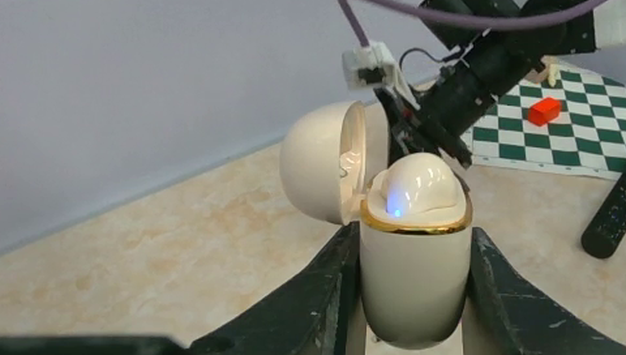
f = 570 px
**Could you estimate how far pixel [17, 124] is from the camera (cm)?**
About 62.2 cm

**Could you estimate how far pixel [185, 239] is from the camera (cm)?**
About 64.3 cm

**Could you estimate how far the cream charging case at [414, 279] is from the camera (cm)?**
About 10.4 cm

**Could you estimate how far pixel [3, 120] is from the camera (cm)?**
About 61.3 cm

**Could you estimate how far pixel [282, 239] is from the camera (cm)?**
About 63.7 cm

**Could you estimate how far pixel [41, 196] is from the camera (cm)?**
About 67.0 cm

